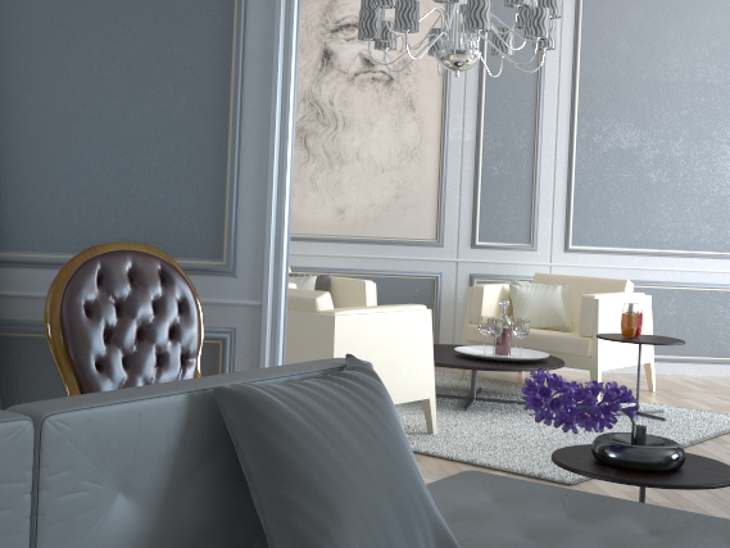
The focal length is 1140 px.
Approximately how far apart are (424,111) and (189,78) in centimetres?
390

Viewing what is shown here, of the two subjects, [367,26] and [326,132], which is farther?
[326,132]

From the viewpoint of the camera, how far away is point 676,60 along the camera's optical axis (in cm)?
722

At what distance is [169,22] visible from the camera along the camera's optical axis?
322 cm

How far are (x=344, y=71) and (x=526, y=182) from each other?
1.33m

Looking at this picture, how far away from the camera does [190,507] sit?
1659 millimetres

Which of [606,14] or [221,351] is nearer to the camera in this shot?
[221,351]

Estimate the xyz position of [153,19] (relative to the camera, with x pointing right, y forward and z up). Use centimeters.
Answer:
(-61, 321, 73)

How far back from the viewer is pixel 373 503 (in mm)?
1715

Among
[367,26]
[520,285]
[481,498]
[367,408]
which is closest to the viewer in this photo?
[367,408]

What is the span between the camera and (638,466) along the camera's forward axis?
2.59 metres

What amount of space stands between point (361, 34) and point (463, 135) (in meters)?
1.68

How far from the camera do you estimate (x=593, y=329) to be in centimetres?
604

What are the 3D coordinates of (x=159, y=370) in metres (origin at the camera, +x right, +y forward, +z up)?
(-0.55, 3.01, -0.26)

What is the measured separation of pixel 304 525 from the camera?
161 cm

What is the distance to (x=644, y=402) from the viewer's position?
6077 mm

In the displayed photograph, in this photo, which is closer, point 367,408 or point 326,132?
point 367,408

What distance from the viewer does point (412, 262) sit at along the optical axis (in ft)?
23.2

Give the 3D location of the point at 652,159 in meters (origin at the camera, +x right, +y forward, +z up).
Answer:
(1.79, 7.24, 0.72)

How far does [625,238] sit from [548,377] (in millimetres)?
4849

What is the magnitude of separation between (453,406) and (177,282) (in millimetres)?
2772

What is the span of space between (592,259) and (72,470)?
6049 millimetres

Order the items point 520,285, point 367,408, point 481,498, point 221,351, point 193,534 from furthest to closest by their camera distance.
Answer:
point 520,285 → point 221,351 → point 481,498 → point 367,408 → point 193,534
